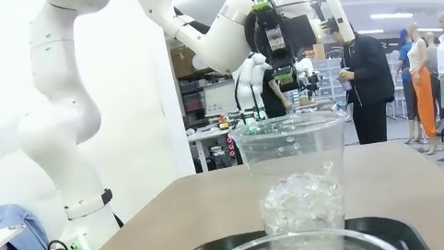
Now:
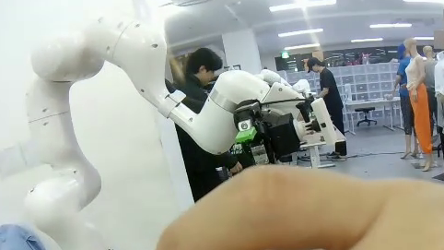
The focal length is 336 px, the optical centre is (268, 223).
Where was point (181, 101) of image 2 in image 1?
[190, 23]
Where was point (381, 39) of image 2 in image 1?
[382, 30]
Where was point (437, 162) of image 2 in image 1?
[441, 146]
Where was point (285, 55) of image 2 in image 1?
hidden
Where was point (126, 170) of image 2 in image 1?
[127, 141]
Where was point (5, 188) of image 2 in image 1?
[4, 167]
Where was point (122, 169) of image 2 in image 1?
[123, 140]
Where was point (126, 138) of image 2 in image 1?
[128, 108]
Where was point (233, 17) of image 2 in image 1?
hidden
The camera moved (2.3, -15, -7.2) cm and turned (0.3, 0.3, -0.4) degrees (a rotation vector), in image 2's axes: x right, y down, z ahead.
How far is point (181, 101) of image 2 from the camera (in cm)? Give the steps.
Same point in image 1: (190, 23)
Lens distortion: too large to triangulate
Depth ≈ 67.6 cm
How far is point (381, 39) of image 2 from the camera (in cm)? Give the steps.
Same point in image 1: (382, 30)
Lens distortion: too large to triangulate
Depth ≈ 482.0 cm
